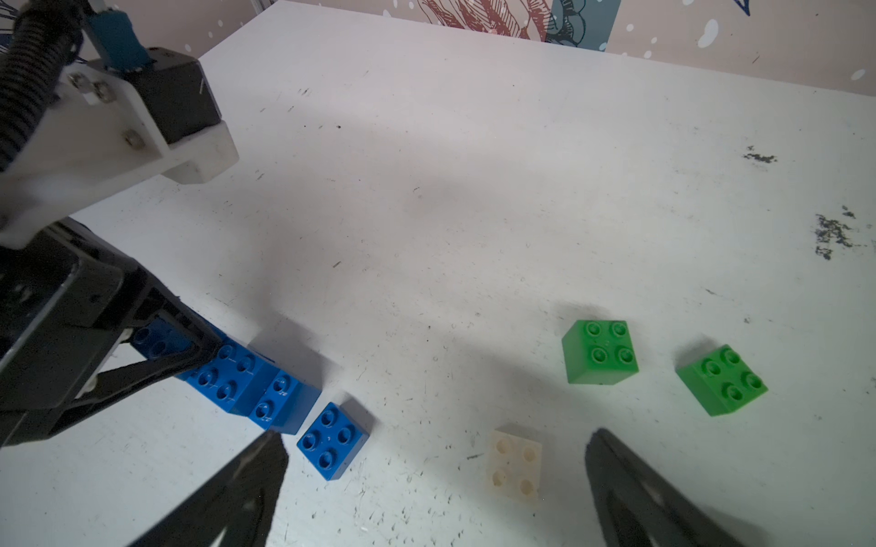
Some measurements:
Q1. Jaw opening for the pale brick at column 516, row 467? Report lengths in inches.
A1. Roughly 1.3 in.

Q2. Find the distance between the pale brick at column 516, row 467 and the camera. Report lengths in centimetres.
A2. The camera is 18.5 cm from the pale brick at column 516, row 467.

